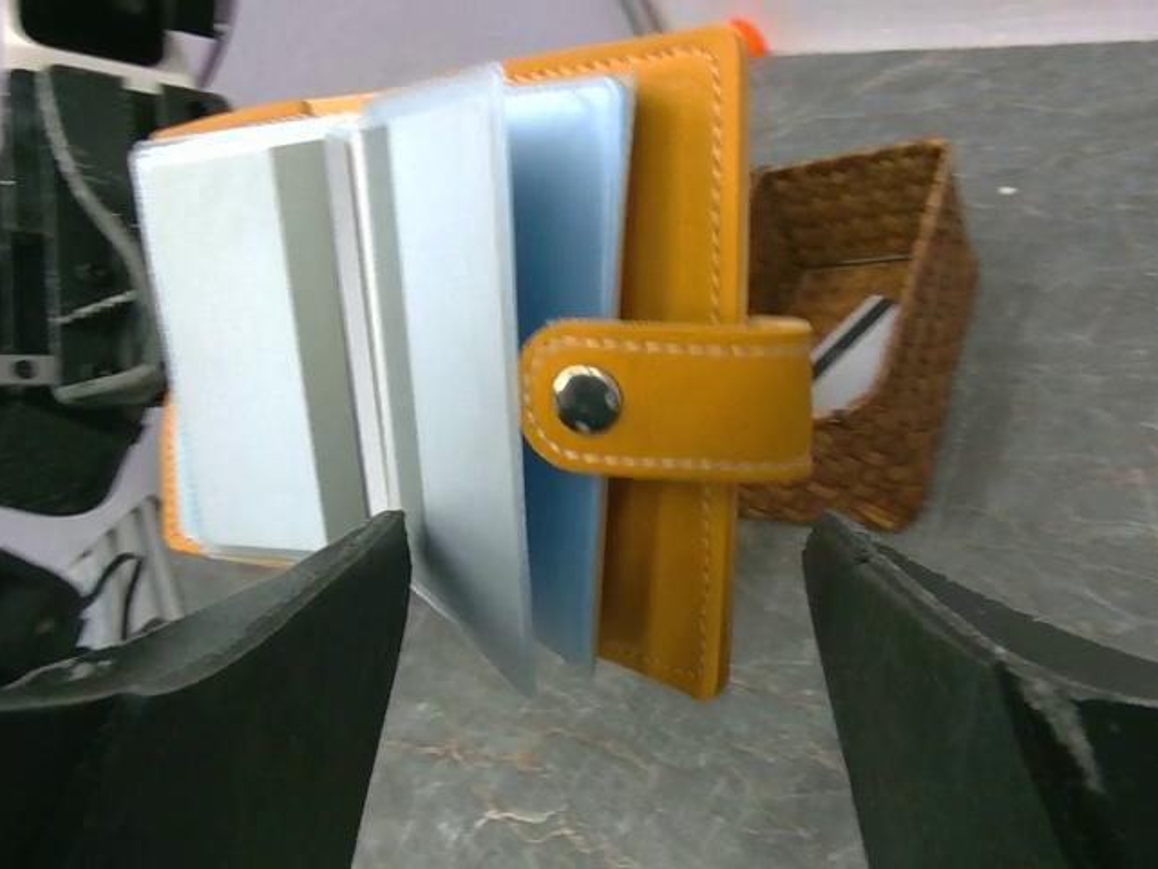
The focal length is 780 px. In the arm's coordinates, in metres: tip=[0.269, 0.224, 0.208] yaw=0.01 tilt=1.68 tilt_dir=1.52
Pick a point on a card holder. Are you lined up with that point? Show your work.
Card holder: at (664, 393)
Where the gripper would land if lowered vertically: (606, 524)
Error right in the image: about 0.026 m
Error up in the image: about -0.010 m, after correcting for the viewing angle (in raw pixels, the point is above the landing spot)
Image right, in the arm's axes = (cos(yaw), sin(yaw)) = (cos(0.01), sin(0.01)) = (1.000, 0.010)
Image up, in the arm's axes = (-sin(yaw), cos(yaw)) = (-0.010, 1.000)
Move = error right * image right + error up * image up = 0.026 * (1.000, 0.010) + (-0.010) * (-0.010, 1.000) = (0.026, -0.010) m
Goal = tip + move = (0.269, 0.224) + (0.026, -0.010) = (0.295, 0.214) m
Length of the move = sqrt(0.026^2 + (-0.010)^2) = 0.028 m
Lined up (within 0.02 m)? 0.028 >= 0.02, so no
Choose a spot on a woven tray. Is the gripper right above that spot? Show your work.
Woven tray: at (856, 212)
Where the gripper would land if lowered vertically: (606, 524)
Error right in the image: about 0.080 m
Error up in the image: about 0.315 m
Image right, in the arm's axes = (cos(yaw), sin(yaw)) = (cos(0.01), sin(0.01)) = (1.000, 0.010)
Image up, in the arm's axes = (-sin(yaw), cos(yaw)) = (-0.010, 1.000)
Move = error right * image right + error up * image up = 0.080 * (1.000, 0.010) + 0.315 * (-0.010, 1.000) = (0.077, 0.316) m
Goal = tip + move = (0.269, 0.224) + (0.077, 0.316) = (0.346, 0.540) m
Length of the move = sqrt(0.077^2 + 0.316^2) = 0.325 m
Lined up (within 0.02 m)? 0.325 >= 0.02, so no
